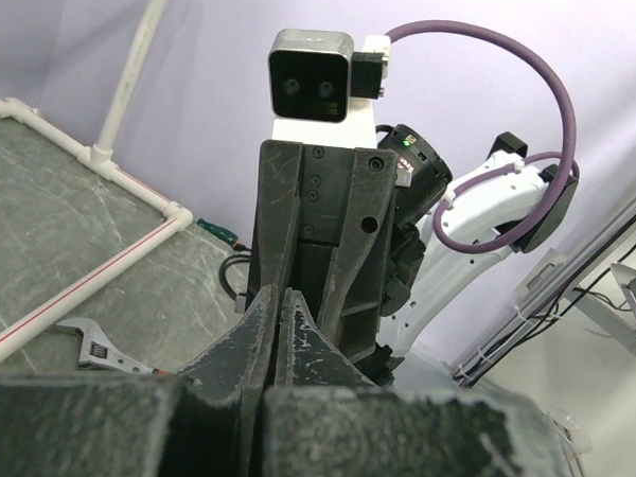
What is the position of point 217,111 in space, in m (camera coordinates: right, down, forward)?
(-0.183, -0.231, 0.831)

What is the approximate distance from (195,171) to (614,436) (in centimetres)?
115.5

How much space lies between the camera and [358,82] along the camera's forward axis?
23.6 centimetres

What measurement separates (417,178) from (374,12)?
0.519m

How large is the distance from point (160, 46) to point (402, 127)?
65.7 centimetres

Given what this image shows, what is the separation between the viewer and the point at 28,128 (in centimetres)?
81.6

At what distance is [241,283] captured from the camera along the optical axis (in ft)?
2.590

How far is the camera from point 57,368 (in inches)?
19.21

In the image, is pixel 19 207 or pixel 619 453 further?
pixel 619 453

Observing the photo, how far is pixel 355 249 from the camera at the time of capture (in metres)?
0.201

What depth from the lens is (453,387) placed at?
878 millimetres

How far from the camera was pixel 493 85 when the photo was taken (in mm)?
722

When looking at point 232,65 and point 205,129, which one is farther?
point 205,129

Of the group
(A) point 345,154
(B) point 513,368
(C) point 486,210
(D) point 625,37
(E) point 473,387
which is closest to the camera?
(A) point 345,154

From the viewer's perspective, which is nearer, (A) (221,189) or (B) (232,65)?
(B) (232,65)

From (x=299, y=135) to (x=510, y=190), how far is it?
0.278m

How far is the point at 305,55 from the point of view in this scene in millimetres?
226

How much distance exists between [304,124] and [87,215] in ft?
1.931

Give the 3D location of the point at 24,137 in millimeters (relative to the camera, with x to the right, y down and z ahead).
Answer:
(-518, -179, 788)

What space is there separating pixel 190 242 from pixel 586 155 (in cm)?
68.4

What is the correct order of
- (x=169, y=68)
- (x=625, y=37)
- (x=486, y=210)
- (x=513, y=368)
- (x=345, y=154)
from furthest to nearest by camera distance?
(x=513, y=368) → (x=169, y=68) → (x=625, y=37) → (x=486, y=210) → (x=345, y=154)

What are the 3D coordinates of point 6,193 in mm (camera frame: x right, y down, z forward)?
(-461, -67, 659)

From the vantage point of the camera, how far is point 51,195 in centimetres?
70.6
